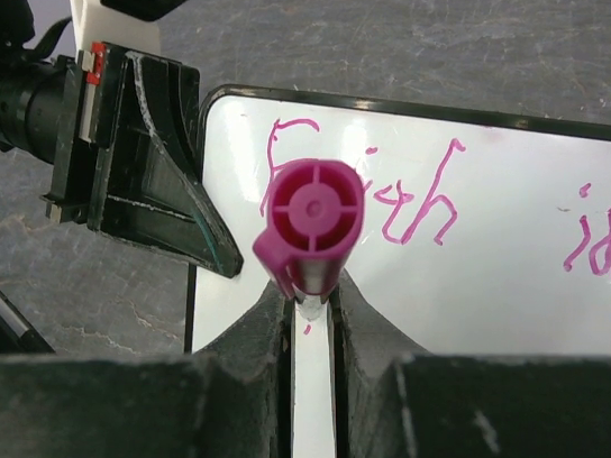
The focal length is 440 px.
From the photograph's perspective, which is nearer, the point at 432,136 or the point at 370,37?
the point at 432,136

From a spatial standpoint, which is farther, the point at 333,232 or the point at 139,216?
the point at 139,216

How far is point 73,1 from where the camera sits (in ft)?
0.70

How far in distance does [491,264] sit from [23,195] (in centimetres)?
51.8

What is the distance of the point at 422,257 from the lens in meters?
0.19

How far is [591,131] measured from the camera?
0.514ft

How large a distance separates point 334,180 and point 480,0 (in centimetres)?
46.5

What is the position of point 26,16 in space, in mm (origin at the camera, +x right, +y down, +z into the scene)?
(-152, -116, 240)

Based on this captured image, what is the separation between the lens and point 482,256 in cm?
17.9

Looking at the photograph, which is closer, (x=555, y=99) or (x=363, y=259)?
(x=363, y=259)

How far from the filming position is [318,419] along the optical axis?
0.787ft

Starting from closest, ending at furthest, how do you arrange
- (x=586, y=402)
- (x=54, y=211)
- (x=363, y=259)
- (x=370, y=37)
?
(x=586, y=402) < (x=363, y=259) < (x=54, y=211) < (x=370, y=37)

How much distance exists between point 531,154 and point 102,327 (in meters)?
0.35

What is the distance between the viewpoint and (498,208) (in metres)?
0.17

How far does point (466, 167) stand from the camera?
0.18m

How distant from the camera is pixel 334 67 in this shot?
1.470ft

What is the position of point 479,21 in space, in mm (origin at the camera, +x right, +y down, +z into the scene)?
(169, -202, 417)

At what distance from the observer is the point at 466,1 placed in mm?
437

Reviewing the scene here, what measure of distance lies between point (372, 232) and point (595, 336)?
97mm

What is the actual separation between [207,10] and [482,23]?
1.182 ft

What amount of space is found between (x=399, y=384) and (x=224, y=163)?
0.676 ft

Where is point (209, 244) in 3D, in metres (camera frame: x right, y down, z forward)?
(-0.051, 0.008, 0.237)

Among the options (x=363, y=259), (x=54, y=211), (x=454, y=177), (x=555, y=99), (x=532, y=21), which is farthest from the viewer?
(x=532, y=21)
